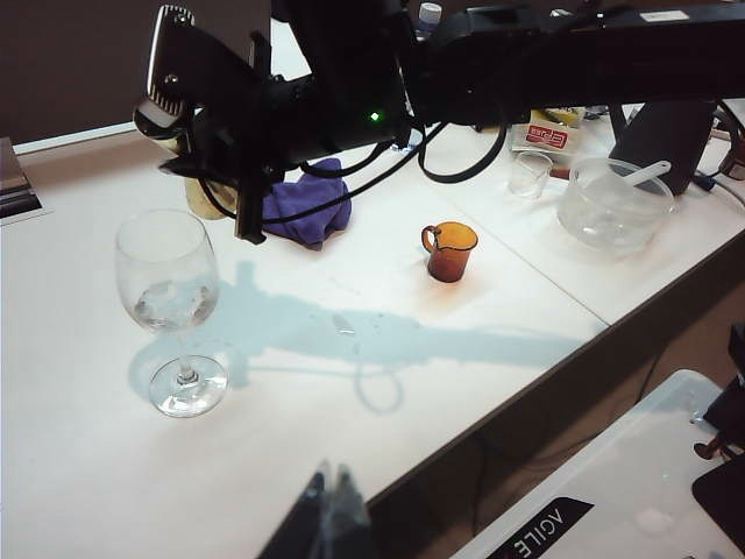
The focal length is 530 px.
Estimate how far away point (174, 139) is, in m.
0.39
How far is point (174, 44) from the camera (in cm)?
32.2
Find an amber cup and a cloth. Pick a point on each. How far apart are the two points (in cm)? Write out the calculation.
Amber cup: at (454, 239), depth ≈ 69.1 cm
Cloth: at (311, 191), depth ≈ 74.6 cm
Difference across the image ≈ 20.8 cm
Depth difference = 74.6 - 69.1 = 5.5 cm
Straight-line distance = √(difference across the image² + depth difference²) = √(20.8² + 5.5²) = 21.5 cm
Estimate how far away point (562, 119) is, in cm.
96.0
